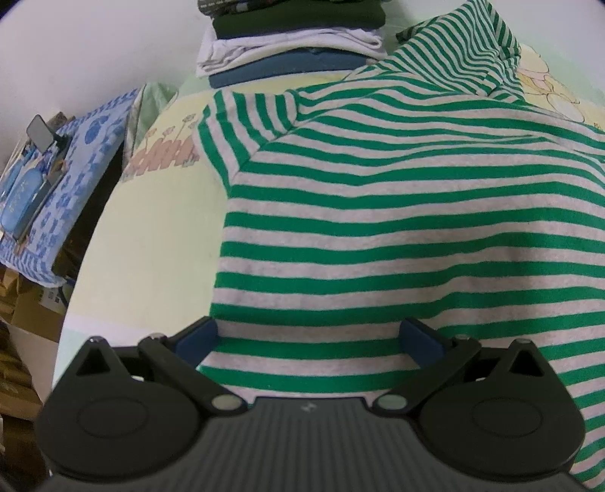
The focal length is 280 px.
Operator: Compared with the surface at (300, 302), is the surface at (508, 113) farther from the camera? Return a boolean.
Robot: true
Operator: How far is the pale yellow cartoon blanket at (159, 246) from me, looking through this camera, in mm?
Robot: It's roughly 212mm from the lens.
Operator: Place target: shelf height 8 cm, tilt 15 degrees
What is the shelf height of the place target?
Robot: 8 cm
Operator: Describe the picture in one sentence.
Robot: A black two-fingered gripper is over a green and white striped garment spread on a pale yellow surface, with a stack of folded fabric behind it.
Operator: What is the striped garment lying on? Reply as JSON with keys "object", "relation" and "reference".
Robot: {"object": "striped garment", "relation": "on", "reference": "pale yellow printed sheet"}
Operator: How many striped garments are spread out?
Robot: One
